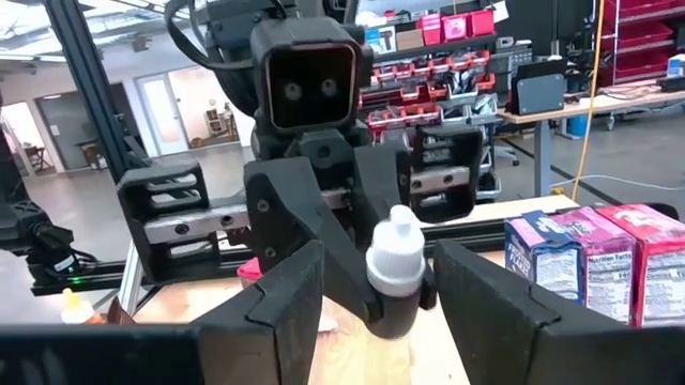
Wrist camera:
A rope from the camera is just long enough to reach the white cap at (396, 262). Would it reach the yellow bottle at (79, 313) too? Format: JSON
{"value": "no"}
Suppose the white cap at (396, 262) and the yellow bottle at (79, 313) were aligned directly in front of the lens, one behind the other. Which would hide the other, the yellow bottle at (79, 313) or the white cap at (396, 262)? Format: JSON
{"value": "the white cap"}
Which direction word would guide someone correctly about where the yellow bottle at (79, 313) is relative to the white cap at (396, 262), right or left? Format: JSON
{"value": "left"}
Turn this photo 90° to the right: does the yellow bottle at (79, 313) end up below or above the white cap at (396, 262)? Format: JSON
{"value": "above"}
